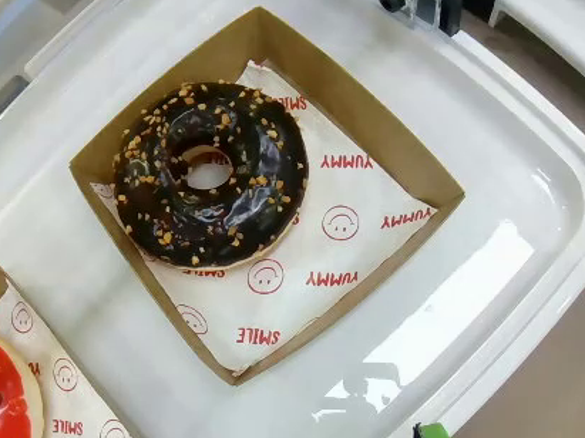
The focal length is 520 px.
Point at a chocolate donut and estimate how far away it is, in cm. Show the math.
Pixel: (190, 226)
Opposite edges: (116, 174), (306, 174)
Apparent span = 306 - 116 = 190 px
Real span ≈ 8.7 cm
Distance = focal length × real span / apparent span = 520 × 8.7 / 190 = 23.8 cm
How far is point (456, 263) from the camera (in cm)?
22.2
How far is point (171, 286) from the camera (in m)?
0.238
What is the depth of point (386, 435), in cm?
21.0
